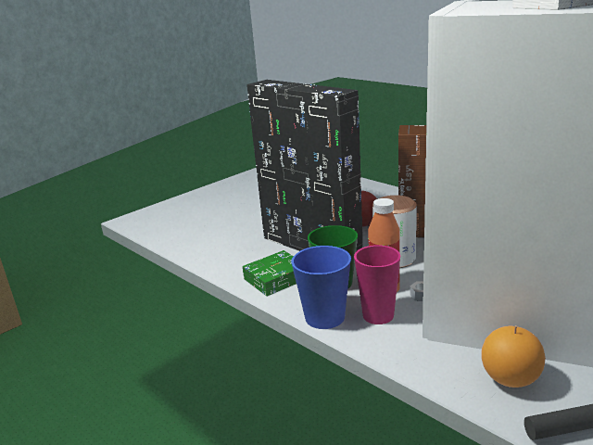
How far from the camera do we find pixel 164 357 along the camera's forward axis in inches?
85.36

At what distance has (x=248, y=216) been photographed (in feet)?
4.029

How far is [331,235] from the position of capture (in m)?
0.948

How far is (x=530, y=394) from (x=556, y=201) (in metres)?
0.235

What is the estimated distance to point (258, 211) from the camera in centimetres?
124.7

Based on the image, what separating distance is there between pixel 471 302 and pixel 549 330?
0.103 meters

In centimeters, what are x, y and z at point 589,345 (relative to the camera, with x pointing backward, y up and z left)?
(-69.5, -15.5, -36.9)

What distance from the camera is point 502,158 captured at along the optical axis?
0.643 m

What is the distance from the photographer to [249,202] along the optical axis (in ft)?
4.263

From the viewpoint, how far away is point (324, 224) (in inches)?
38.94

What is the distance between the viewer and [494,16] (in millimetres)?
586

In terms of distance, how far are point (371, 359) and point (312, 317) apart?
0.364ft

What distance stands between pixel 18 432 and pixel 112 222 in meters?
1.039

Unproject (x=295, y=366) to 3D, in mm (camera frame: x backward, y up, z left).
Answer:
(-2051, -519, 4)

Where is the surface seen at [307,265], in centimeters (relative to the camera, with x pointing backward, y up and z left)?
(-85.5, -6.5, -1.6)

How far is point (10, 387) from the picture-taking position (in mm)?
2084

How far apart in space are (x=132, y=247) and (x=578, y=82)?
0.885 metres
